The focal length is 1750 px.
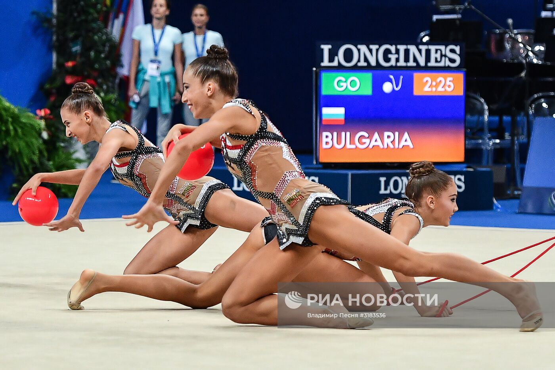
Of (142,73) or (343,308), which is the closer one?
(343,308)

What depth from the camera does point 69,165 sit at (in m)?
18.9

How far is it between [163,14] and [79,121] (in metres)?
10.3

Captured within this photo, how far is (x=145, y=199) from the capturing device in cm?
1895

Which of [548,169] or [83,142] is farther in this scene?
[548,169]

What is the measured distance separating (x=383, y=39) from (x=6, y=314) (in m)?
22.7

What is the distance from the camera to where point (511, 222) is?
598 inches

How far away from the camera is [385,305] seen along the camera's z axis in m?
7.89

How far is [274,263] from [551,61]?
1624cm

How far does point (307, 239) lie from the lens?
6.76 m

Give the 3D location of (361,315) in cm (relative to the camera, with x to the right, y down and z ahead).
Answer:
(34, 54, 716)

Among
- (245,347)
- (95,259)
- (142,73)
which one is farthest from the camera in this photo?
(142,73)

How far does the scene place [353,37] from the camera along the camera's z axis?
2978 centimetres

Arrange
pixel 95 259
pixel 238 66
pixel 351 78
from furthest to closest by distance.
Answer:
1. pixel 238 66
2. pixel 351 78
3. pixel 95 259

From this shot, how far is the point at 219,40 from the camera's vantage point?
19.2m

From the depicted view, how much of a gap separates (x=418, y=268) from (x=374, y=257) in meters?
0.17

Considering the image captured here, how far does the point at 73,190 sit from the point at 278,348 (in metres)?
13.0

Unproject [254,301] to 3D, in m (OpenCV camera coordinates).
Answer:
(-0.09, 0.46, 6.97)

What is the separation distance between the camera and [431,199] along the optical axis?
25.6 ft

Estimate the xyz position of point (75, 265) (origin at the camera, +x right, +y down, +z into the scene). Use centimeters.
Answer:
(-120, 48, 1041)

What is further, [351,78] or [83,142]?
[351,78]

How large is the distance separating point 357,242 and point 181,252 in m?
2.12

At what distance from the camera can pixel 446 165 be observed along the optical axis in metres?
17.5
